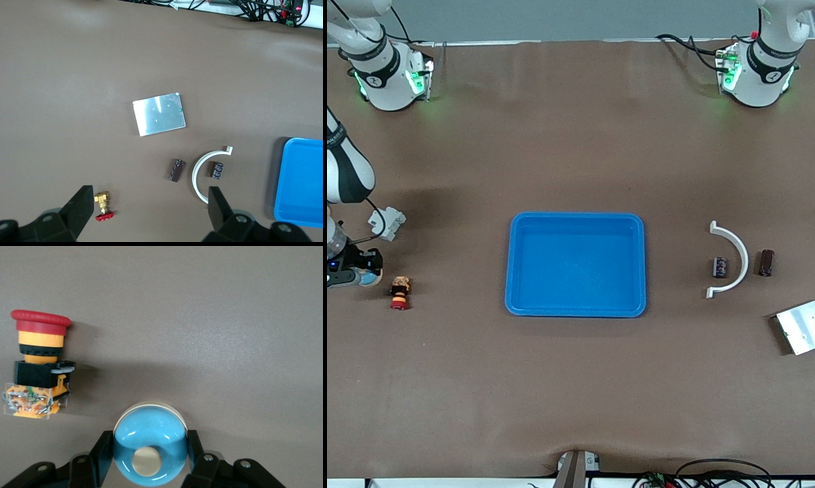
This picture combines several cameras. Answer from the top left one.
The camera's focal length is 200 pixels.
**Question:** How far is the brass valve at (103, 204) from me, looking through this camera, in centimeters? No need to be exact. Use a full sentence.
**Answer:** The range from the camera to the brass valve at (103, 204) is 56 cm.

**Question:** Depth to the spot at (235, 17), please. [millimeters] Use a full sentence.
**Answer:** The spot at (235, 17) has a depth from the camera of 581 mm.

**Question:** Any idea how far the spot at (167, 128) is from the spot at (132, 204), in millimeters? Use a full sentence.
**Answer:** In the real scene, the spot at (167, 128) and the spot at (132, 204) are separated by 259 mm, point to point.

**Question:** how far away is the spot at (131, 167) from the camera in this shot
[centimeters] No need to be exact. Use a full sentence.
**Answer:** Measured from the camera, the spot at (131, 167) is 58 cm away.

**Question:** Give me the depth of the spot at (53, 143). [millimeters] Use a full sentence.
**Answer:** From where the picture was taken, the spot at (53, 143) is about 568 mm away.

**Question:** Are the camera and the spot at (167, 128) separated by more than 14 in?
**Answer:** yes

